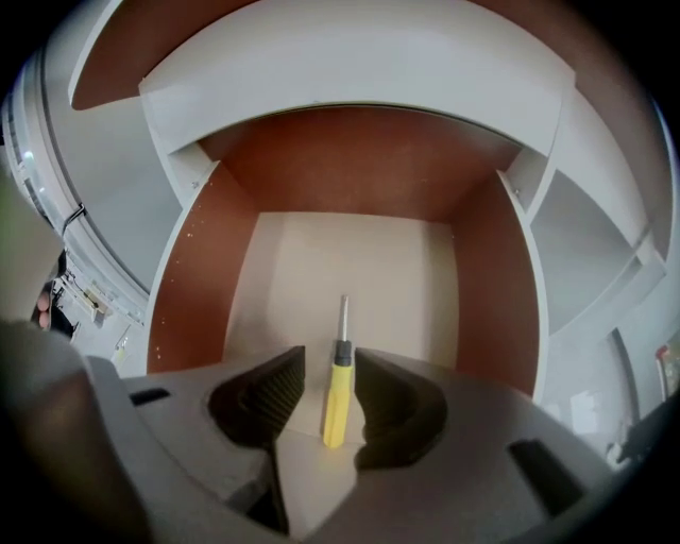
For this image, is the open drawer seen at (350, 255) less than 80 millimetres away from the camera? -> no
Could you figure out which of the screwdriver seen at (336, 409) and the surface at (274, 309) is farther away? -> Looks like the surface at (274, 309).
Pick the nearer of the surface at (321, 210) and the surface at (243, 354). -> That's the surface at (243, 354).
